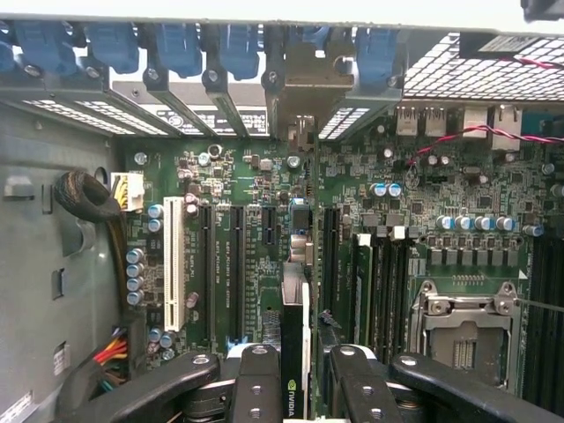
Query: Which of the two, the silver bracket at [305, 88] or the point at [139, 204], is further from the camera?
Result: The point at [139, 204].
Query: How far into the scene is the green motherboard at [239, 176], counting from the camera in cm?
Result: ~22.8 cm.
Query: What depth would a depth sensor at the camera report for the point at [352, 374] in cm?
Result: ~9.3 cm.
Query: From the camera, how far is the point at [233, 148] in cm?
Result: ~22.7 cm.
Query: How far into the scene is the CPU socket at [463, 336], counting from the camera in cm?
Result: ~23.5 cm.
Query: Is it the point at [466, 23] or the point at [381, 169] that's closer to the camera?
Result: The point at [466, 23].
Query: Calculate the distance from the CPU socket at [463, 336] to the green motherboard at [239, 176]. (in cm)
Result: ~18.6 cm.
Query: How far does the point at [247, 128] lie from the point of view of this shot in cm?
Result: ~19.7 cm.
